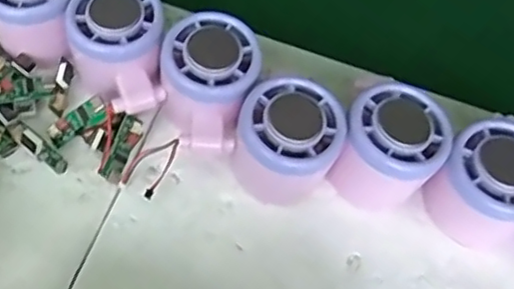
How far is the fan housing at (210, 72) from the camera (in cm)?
36.2
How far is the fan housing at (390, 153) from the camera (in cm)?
35.3
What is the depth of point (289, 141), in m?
0.322
